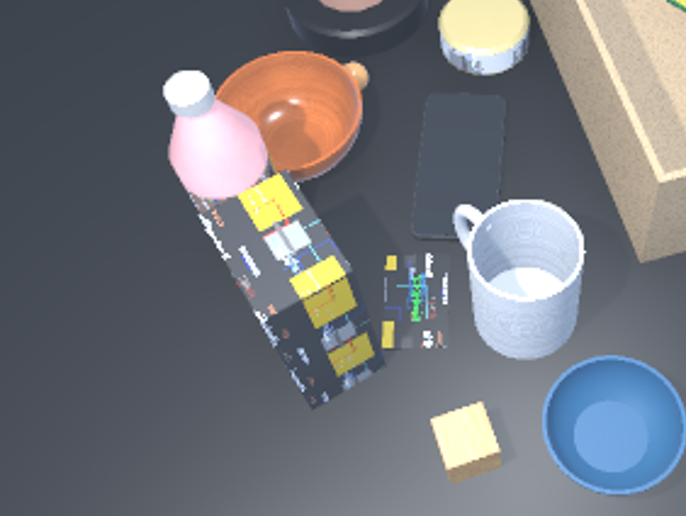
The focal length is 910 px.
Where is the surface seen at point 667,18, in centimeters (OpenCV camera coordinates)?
(31.5, -23.5, 85.5)

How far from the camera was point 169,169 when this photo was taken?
86.5 centimetres

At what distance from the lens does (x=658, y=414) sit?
659mm

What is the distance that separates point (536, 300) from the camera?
62.3cm

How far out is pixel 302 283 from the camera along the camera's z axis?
1.950 ft

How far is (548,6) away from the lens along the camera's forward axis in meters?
0.827

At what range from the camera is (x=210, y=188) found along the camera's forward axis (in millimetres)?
674

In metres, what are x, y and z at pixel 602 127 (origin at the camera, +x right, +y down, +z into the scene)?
(0.218, -0.110, 0.749)

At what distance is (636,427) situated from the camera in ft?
2.181

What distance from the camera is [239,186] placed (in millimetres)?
678

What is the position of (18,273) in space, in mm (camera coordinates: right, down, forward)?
(-271, 14, 834)

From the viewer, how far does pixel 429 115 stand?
32.94 inches
